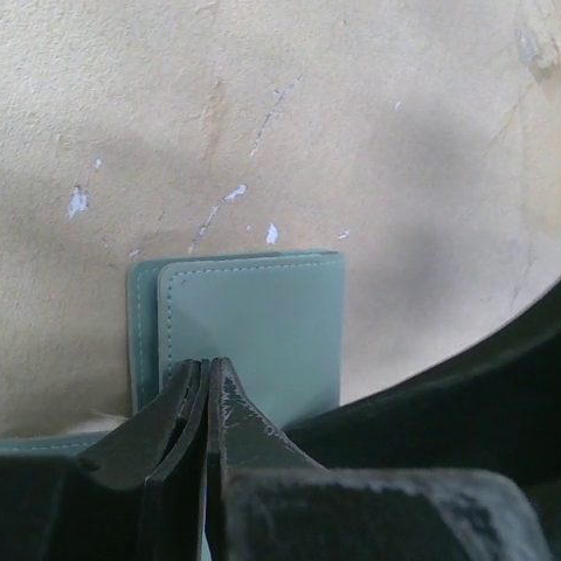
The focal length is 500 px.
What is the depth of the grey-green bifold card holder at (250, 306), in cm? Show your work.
Actual size: about 7.3 cm
Edge pixels: (129, 338), (340, 338)
Size in pixels = 340 - 129 = 211 px
Depth = focal length * actual size / size in pixels = 500 * 7.3 / 211 = 17.3 cm
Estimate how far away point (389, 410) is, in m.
0.149
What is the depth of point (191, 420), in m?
0.094
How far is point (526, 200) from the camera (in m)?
0.278
